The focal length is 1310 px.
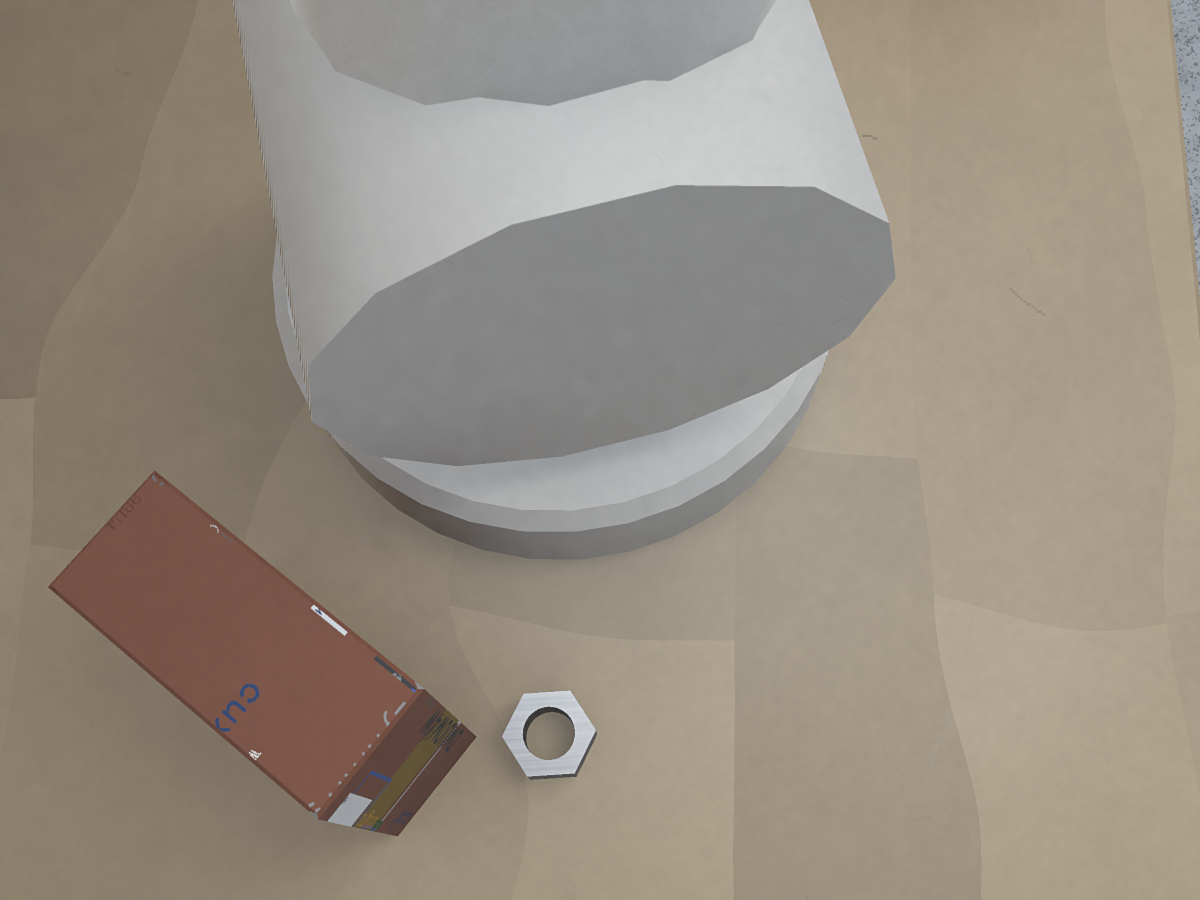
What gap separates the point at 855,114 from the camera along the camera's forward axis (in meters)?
0.371

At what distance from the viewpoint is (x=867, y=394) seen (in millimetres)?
344

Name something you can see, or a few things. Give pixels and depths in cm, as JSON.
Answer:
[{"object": "nut", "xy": [526, 717], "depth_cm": 31.0}]

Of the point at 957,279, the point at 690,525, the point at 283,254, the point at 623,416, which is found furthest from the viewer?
the point at 957,279

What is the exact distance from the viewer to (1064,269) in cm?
35.3

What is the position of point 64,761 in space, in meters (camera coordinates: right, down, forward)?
(-0.131, 0.076, 0.320)

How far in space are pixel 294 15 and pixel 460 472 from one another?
0.386 ft

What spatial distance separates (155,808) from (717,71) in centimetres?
22.4

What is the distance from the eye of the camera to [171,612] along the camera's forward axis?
24.7 centimetres

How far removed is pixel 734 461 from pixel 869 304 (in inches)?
2.68

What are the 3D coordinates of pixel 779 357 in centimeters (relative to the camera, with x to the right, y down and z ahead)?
(3.6, -1.9, 26.2)

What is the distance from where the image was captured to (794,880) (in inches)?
12.05

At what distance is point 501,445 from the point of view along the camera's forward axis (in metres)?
0.270

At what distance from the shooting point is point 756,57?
203 millimetres

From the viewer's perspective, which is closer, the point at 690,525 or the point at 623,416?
the point at 623,416

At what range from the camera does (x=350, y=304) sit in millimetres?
201

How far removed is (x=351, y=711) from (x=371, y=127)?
10.6 cm

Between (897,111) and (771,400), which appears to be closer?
(771,400)
